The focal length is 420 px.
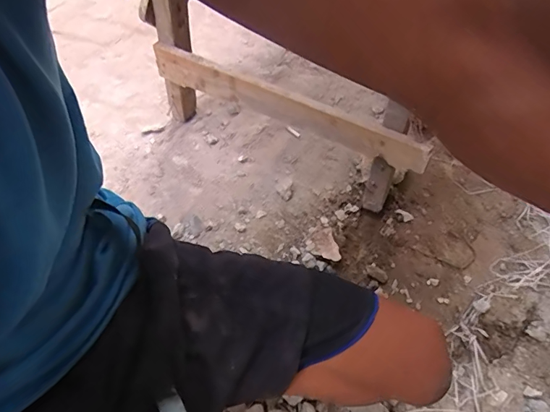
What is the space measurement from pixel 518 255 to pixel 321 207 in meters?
0.369

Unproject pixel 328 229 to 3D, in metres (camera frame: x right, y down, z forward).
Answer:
(0.102, 0.045, 0.800)

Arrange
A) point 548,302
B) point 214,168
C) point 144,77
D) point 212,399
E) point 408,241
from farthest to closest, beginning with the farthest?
point 144,77
point 214,168
point 408,241
point 548,302
point 212,399

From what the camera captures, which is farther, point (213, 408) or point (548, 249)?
point (548, 249)

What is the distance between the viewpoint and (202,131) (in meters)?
1.017

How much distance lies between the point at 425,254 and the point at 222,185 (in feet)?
1.413

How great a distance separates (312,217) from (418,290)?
245 mm

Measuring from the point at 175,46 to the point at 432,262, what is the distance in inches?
25.28

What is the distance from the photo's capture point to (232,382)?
0.408 m

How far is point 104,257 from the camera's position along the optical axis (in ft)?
1.360

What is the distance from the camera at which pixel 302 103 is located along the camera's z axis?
73.4cm

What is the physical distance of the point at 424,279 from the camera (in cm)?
73.8

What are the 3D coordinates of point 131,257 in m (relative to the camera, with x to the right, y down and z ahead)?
(-0.148, 0.053, 0.435)

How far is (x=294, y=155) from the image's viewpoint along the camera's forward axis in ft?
3.185

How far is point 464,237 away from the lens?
0.788m

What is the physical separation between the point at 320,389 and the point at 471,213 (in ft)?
1.729

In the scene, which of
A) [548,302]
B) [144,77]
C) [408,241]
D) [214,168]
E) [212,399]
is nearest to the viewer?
[212,399]

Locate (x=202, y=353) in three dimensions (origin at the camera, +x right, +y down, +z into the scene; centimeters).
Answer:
(-6.9, 14.1, 40.3)

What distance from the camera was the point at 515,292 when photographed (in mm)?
683

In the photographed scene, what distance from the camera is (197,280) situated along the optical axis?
17.34 inches

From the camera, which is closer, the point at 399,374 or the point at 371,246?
the point at 399,374

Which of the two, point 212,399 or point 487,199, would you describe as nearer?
point 212,399

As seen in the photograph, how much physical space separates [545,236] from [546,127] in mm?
798
